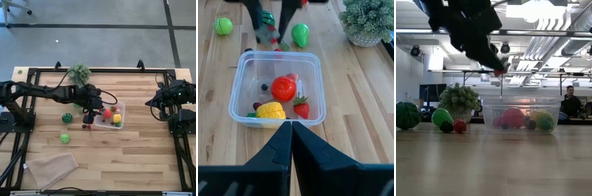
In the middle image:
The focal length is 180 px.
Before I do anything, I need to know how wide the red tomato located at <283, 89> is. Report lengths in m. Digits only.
0.053

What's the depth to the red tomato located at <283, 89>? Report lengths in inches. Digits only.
14.5

